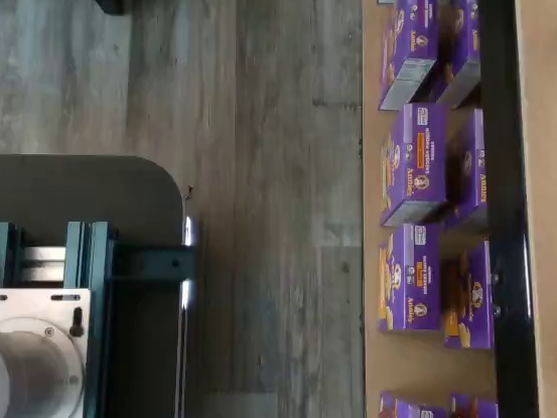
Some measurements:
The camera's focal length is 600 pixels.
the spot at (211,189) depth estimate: 106.9 cm
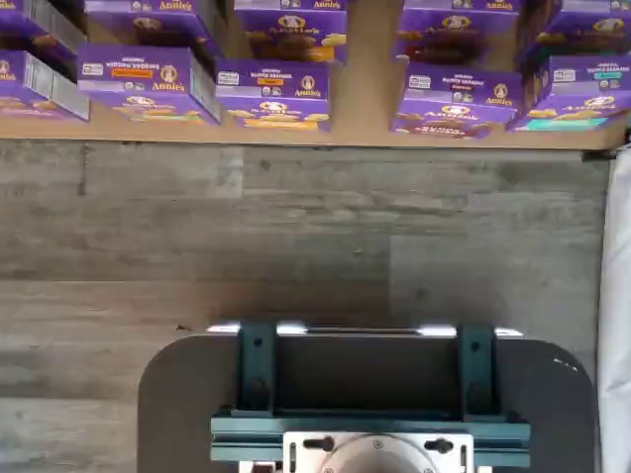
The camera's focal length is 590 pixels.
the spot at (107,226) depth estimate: 100.4 cm
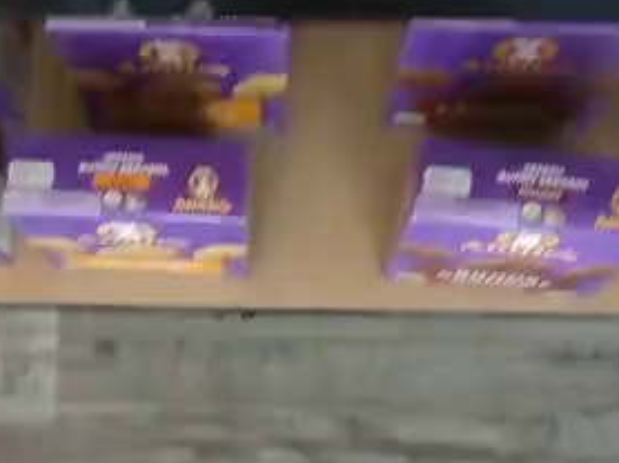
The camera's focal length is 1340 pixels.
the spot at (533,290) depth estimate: 91.1 cm
